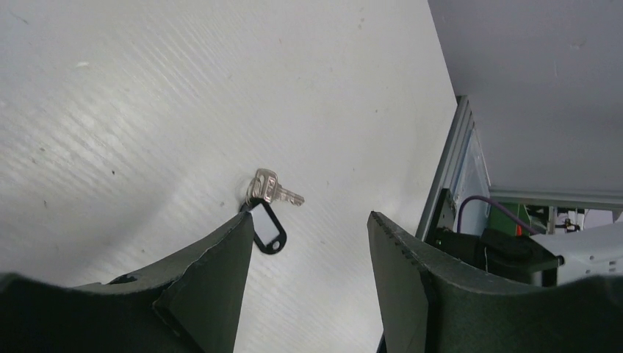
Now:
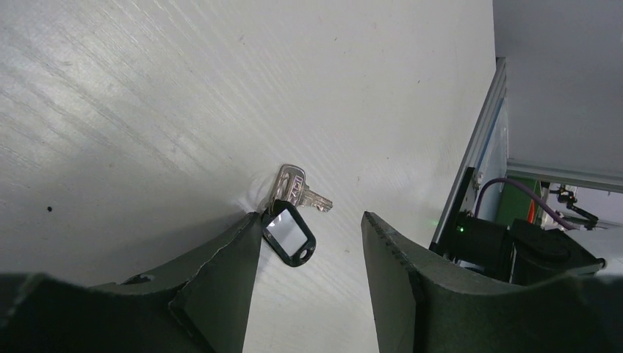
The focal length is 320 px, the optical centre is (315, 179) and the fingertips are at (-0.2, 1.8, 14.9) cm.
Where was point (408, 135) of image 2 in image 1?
[372, 153]
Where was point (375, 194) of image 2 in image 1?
[345, 198]
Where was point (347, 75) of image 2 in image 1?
[309, 104]
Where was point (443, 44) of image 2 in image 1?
[396, 84]
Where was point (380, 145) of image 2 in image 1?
[345, 159]
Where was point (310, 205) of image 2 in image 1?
[284, 200]
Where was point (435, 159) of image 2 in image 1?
[402, 176]
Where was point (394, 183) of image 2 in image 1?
[363, 191]
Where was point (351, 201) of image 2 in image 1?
[322, 201]
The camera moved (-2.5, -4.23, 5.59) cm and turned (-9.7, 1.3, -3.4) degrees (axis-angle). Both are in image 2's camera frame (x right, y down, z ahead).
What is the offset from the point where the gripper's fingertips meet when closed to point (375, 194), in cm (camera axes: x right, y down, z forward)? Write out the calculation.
In image 1: (345, 198)
Lens distortion: small
Corrected for the turn = (345, 198) rotated by (9.7, -1.3, 3.4) degrees = (338, 145)
Parallax in y = 145 - 194 = -49 px
Pixels from centre = 145 - 179 = -34 px
Depth = (focal length · move down - pixels from centre · move ahead) / parallax = (320 · (-4.23) - (-34) · 5.59) / (-49) = (-1353.6 - (-190.06)) / (-49) = -1163.54 / (-49) = 23.7 cm
Right of the camera = (x - centre x) · depth / focal length = (375 - 315) · 23.7 / 320 = 4.4 cm
Down from the camera = (y - centre y) · depth / focal length = (194 - 179) · 23.7 / 320 = 1.1 cm
From the fingertips = (right, down, depth) - fingertips = (4.4, 1.1, 23.7) - (-0.2, 1.8, 14.9) = (4.6, -0.7, 8.8) cm
Would closing now pinch that exact spot? no
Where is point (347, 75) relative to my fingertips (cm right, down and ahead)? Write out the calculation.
In image 1: (309, 104)
Lens distortion: small
Corrected for the turn = (309, 104) rotated by (9.7, -1.3, 3.4) degrees = (308, 43)
Parallax in x = 308 - 347 = -39 px
Pixels from centre = 308 - 315 = -7 px
Depth = (focal length · move right - pixels from centre · move ahead) / parallax = (320 · (-2.5) - (-7) · 5.59) / (-39) = (-800 - (-39.13)) / (-39) = -760.87 / (-39) = 19.5 cm
Right of the camera = (x - centre x) · depth / focal length = (347 - 315) · 19.5 / 320 = 1.9 cm
Down from the camera = (y - centre y) · depth / focal length = (75 - 179) · 19.5 / 320 = -6.3 cm
From the fingertips = (right, down, depth) - fingertips = (1.9, -6.3, 19.5) - (-0.2, 1.8, 14.9) = (2.1, -8.1, 4.6) cm
Would closing now pinch that exact spot? no
